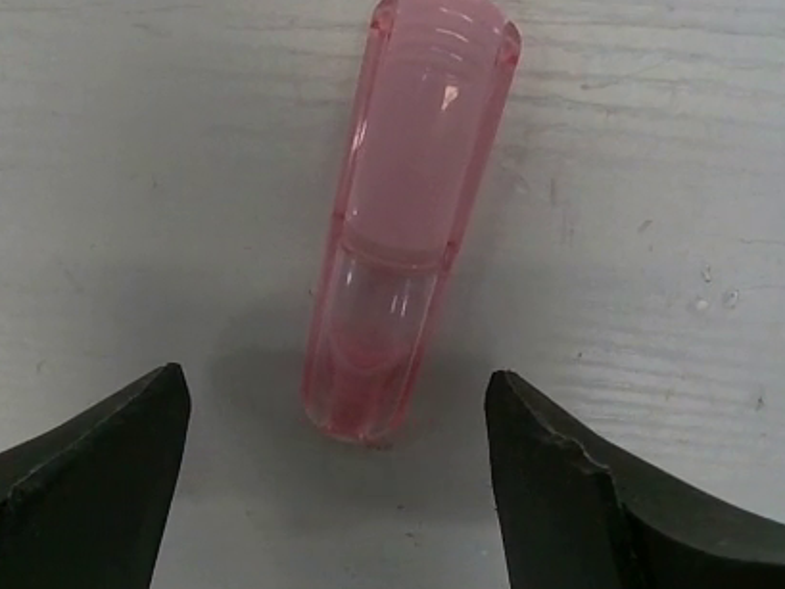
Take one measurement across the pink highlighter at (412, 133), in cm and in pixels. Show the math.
Real size ≈ 2.6 cm
Edge pixels: (351, 115), (486, 155)
Apparent size = sqrt((486 - 351)^2 + (155 - 115)^2) = 141 px
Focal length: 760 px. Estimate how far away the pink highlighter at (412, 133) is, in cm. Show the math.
Distance from the camera = focal length * real size / apparent size = 760 * 2.6 / 141 = 14.0 cm
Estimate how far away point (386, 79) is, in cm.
13.3
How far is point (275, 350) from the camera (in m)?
0.156
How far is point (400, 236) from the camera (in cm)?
13.8
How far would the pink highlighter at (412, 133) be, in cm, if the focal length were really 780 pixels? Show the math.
Distance from the camera = focal length * real size / apparent size = 780 * 2.6 / 141 = 14.4 cm
